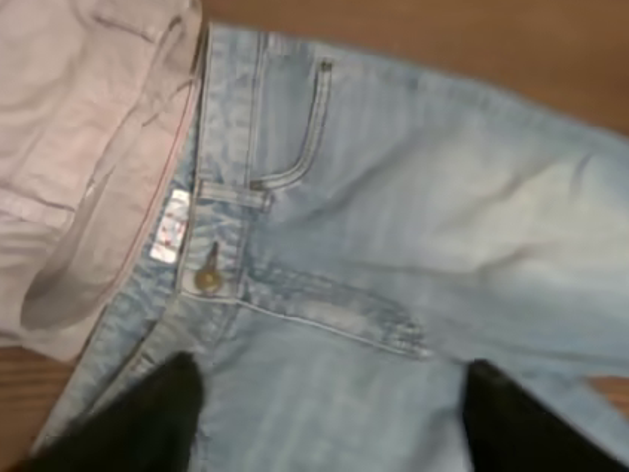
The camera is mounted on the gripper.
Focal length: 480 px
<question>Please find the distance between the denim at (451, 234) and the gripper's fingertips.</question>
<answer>325 mm</answer>
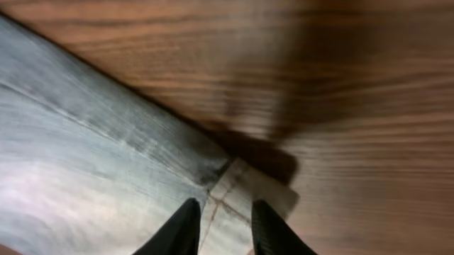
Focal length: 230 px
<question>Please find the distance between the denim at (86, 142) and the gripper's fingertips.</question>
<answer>96 mm</answer>
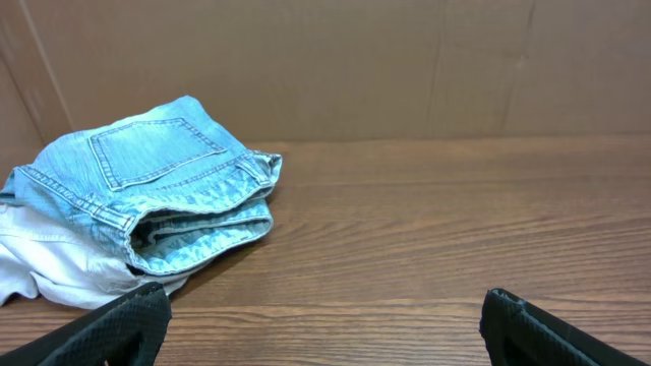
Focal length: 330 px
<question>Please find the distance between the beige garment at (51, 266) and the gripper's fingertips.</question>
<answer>324 mm</answer>
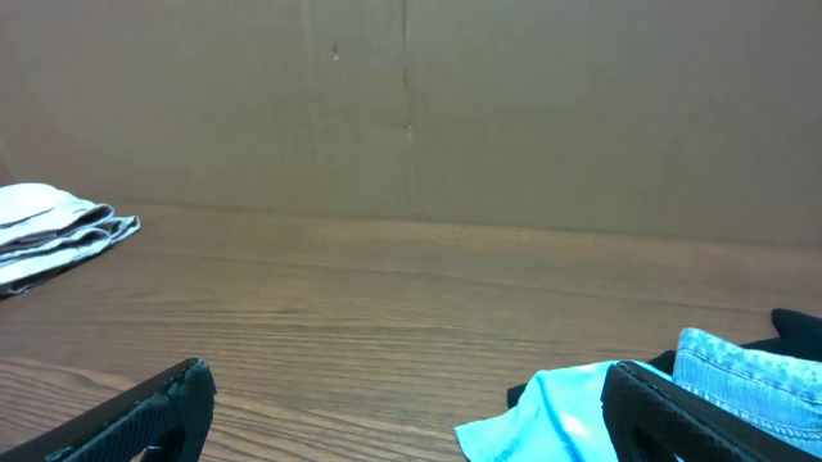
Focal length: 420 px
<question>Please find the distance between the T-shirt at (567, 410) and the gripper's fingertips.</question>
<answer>237 mm</answer>
